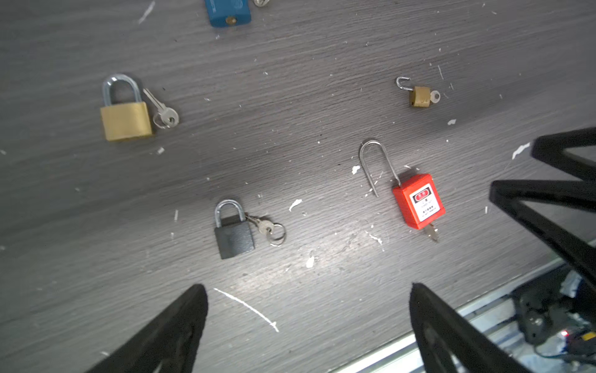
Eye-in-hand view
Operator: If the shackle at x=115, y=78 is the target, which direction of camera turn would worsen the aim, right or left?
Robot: right
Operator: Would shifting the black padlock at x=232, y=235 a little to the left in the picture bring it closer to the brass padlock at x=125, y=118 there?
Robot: yes
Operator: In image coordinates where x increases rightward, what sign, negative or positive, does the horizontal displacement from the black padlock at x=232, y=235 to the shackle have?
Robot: negative
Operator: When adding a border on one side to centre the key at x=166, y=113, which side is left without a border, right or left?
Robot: right
